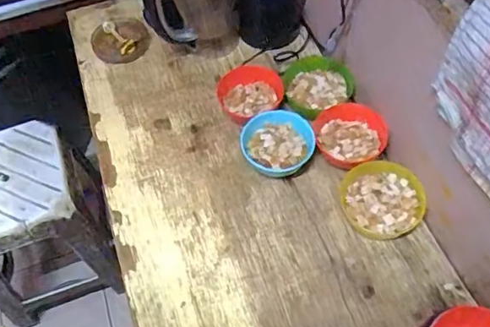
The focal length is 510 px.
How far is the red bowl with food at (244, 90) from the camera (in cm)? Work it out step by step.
Opposite edges: (219, 105), (279, 76)
Physical size ≈ 11.4 cm
Size in the image = √((279 - 219)² + (105 - 76)²) = 67 px
Distance = focal length · physical size / size in the image = 510 · 11.4 / 67 = 86.8 cm
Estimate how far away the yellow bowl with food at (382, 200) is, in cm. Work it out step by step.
Opposite edges: (339, 200), (426, 200)
Physical size ≈ 12.9 cm
Size in the image = 426 - 339 = 87 px
Distance = focal length · physical size / size in the image = 510 · 12.9 / 87 = 75.6 cm
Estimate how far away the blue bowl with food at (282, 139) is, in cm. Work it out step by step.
Opposite edges: (239, 143), (315, 143)
Physical size ≈ 12.4 cm
Size in the image = 315 - 239 = 76 px
Distance = focal length · physical size / size in the image = 510 · 12.4 / 76 = 83.2 cm
